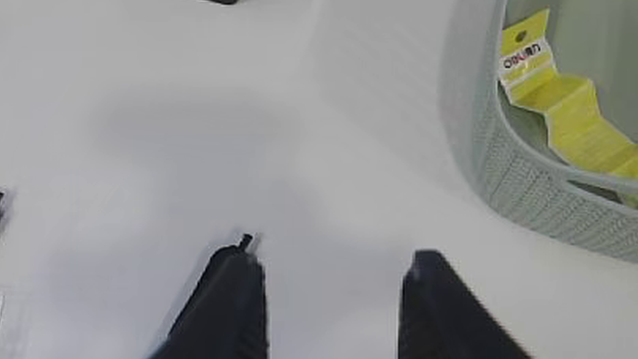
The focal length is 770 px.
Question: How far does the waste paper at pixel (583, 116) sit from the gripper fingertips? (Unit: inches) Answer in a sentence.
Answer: The Euclidean distance from the gripper fingertips to the waste paper at pixel (583, 116) is 13.0 in.

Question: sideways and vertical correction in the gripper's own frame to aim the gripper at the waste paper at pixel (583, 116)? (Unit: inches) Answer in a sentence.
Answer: It's 5.6 in to the right and 4.0 in down in the gripper's frame.

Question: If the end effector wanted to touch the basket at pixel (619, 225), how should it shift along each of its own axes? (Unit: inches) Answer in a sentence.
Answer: Move the gripper 5.1 in to the right, 4.4 in down and 7.3 in forward.

